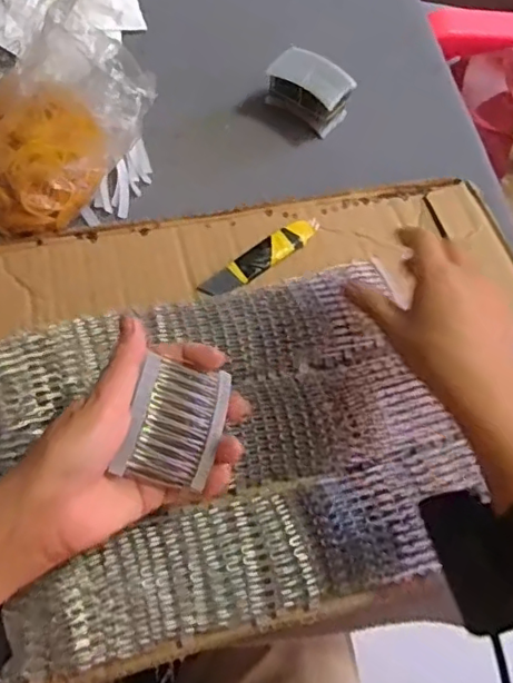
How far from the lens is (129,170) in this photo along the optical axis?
1.696 feet

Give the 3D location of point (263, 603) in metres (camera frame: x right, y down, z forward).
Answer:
(0.002, 0.149, 0.411)

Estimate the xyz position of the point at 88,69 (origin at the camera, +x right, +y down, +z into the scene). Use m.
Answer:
(-0.129, -0.210, 0.462)

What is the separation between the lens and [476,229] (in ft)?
1.766

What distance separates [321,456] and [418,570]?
0.085 meters

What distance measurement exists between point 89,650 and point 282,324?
0.751 feet

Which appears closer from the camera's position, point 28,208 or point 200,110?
point 28,208

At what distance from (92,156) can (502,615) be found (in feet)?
1.280

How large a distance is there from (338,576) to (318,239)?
239mm

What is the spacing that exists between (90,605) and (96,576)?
1.5 cm

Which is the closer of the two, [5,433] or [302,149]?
[5,433]

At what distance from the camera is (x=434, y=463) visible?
45.3cm

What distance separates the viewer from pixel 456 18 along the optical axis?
2.883ft

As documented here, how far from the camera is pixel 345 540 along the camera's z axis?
420 mm

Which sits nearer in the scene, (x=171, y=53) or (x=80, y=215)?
(x=80, y=215)

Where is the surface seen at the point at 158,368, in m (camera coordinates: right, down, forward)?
(-0.055, 0.014, 0.365)

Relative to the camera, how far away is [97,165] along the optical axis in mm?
475

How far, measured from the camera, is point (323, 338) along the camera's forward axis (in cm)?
47.5

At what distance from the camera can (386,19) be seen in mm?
655

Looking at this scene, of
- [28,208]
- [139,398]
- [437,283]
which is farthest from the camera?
[28,208]

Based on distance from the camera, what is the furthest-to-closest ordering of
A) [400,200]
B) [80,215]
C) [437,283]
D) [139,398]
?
1. [400,200]
2. [80,215]
3. [437,283]
4. [139,398]

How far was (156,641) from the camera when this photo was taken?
0.394 meters
